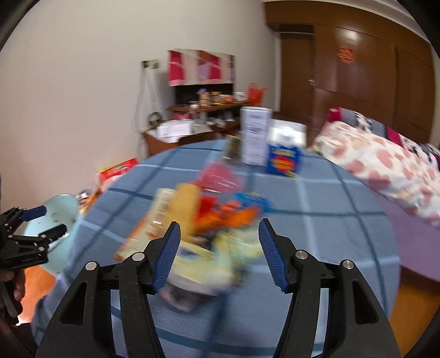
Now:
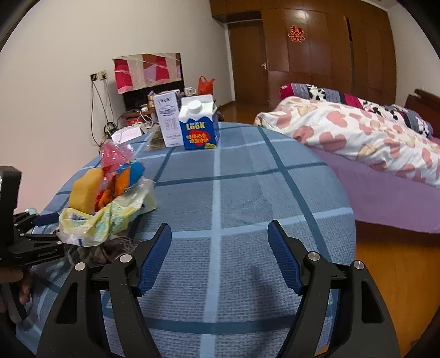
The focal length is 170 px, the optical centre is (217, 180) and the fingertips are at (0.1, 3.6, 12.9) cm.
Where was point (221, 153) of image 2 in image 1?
[305, 186]
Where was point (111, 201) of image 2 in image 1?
[219, 231]
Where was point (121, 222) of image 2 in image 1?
[249, 263]
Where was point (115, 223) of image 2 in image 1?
[244, 264]
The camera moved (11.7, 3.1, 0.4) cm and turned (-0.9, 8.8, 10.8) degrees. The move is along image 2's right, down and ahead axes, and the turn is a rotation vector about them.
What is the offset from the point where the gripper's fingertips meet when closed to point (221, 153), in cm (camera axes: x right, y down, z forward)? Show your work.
Match in image 1: (305, 186)
Lens distortion: too large to triangulate
Depth by eye ~ 33.1 cm
Right of the camera = (x - centre x) * depth / focal length = (221 - 217) * 33.1 / 170 = 0.8 cm
Down from the camera = (y - centre y) * depth / focal length = (153 - 180) * 33.1 / 170 = -5.3 cm
From the fingertips = (right, down, depth) - fingertips = (0.8, -5.3, 33.1) - (0.1, 3.6, 12.9) = (0.7, -8.9, 20.2) cm
Between the fingers? no
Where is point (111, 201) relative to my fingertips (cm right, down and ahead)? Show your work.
Match in image 1: (219, 231)
Lens distortion: too large to triangulate
Depth by eye ~ 17.8 cm
Right of the camera ~ -12.9 cm
Down from the camera ~ 2.5 cm
From the fingertips = (right, down, depth) - fingertips = (-12.9, 2.5, 17.8) - (0.1, 3.6, 12.9) = (-13.0, -1.1, 4.9) cm
Between the fingers? no
